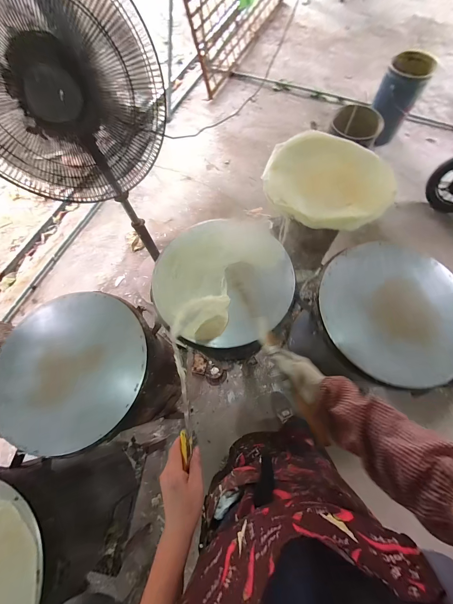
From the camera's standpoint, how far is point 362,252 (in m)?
0.689

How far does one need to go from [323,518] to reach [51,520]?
618mm

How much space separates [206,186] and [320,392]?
1846 mm

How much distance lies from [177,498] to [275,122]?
2737 mm

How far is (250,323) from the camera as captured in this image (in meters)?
0.602

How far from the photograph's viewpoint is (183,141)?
2.247 m

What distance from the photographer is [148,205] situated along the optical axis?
1852mm

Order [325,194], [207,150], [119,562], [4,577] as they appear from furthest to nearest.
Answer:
[207,150] > [119,562] > [325,194] > [4,577]

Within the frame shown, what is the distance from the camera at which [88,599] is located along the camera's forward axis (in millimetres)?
805

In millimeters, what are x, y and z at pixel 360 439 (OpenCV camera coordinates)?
(217, 223, 394)

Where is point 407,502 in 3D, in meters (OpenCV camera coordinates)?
(0.253, 0.280, 0.339)

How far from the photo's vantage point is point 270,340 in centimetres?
56.3

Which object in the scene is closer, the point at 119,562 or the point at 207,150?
the point at 119,562

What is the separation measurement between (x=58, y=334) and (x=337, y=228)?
829 millimetres

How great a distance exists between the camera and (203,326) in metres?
0.604

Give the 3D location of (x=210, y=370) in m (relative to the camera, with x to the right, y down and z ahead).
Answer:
(-0.091, 0.391, 1.378)

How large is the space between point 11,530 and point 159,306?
55.5 cm

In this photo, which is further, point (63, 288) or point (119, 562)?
point (63, 288)

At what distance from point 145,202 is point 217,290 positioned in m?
1.541

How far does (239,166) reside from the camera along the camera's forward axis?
2006 millimetres

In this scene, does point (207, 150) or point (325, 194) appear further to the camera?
point (207, 150)

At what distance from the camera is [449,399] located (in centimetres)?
129.7

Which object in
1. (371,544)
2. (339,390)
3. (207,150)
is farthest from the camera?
(207,150)
